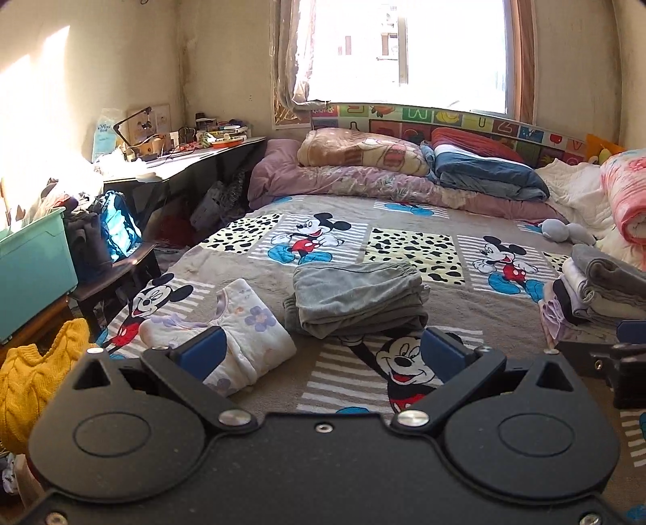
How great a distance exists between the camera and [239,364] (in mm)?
416

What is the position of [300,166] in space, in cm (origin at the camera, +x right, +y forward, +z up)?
(-11.1, 137.3, 43.8)

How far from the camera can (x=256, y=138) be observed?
1.727 m

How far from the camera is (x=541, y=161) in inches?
53.09

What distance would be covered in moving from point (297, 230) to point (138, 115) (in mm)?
1271

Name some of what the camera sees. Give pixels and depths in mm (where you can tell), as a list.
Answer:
- teal bin [32, 267]
- folded grey garment [355, 299]: 535 mm
- yellow knit [36, 380]
- cluttered bench [186, 158]: 1250 mm
- white flowered garment [229, 330]
- bed [444, 311]: 594 mm

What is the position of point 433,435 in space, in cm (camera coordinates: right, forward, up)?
(2.4, 5.6, -3.9)

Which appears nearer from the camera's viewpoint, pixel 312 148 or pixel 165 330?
pixel 165 330

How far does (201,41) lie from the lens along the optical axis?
153.9cm

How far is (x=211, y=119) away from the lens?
5.791ft

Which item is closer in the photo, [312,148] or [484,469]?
[484,469]

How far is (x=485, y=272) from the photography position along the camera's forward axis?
72.3 cm

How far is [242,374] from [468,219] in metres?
1.002

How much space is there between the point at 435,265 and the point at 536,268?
0.336m

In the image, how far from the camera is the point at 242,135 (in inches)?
68.03

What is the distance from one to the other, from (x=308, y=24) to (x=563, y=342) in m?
1.801

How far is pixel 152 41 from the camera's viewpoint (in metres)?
1.313

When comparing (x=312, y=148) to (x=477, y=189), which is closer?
(x=477, y=189)
